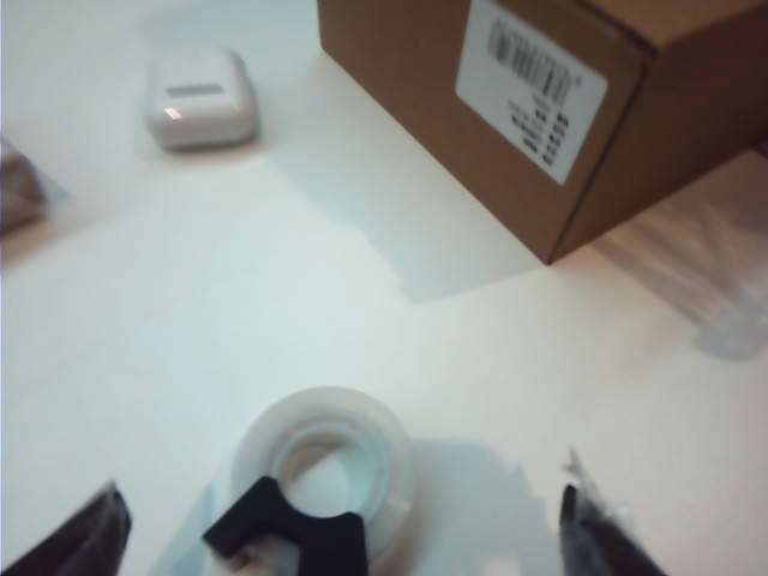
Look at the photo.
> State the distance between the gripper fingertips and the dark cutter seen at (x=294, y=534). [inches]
1.6 in
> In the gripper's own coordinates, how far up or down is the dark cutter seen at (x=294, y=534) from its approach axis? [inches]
down 1.3 in
